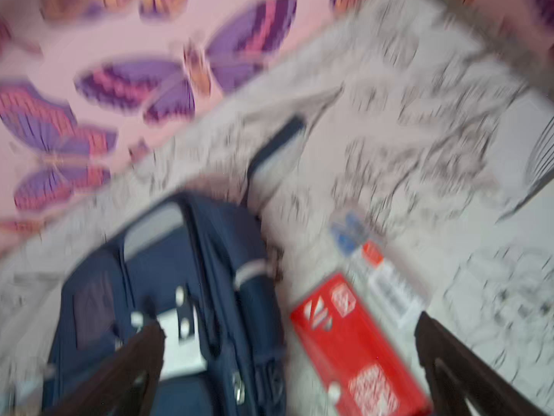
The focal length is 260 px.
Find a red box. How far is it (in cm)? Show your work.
Location: (374, 392)
Edge pixels: (323, 385), (386, 341)
Size in the image = √((386 - 323)² + (385 - 341)²) = 77 px
Real size ≈ 7.8 cm
Depth = focal length × real size / size in the image = 260 × 7.8 / 77 = 26.3 cm
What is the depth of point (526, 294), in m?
0.232
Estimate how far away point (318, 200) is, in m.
0.343
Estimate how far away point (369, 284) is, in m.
0.283
